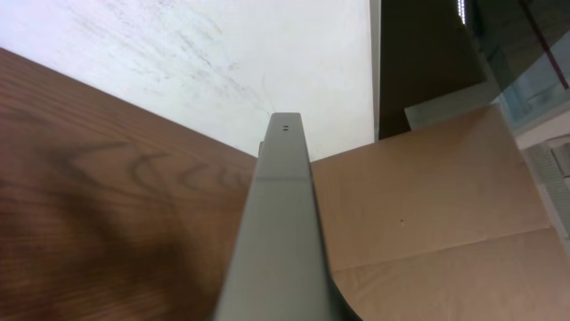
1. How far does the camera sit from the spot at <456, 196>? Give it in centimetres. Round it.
Somewhere near 97 cm.
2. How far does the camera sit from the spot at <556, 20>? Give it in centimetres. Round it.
Somewhere near 292 cm.
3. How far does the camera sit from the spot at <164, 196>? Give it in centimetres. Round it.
Somewhere near 44 cm.
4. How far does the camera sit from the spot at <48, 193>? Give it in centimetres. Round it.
Somewhere near 28 cm.
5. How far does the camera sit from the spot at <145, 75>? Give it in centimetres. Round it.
Somewhere near 38 cm.
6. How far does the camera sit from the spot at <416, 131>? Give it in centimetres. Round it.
Somewhere near 105 cm.
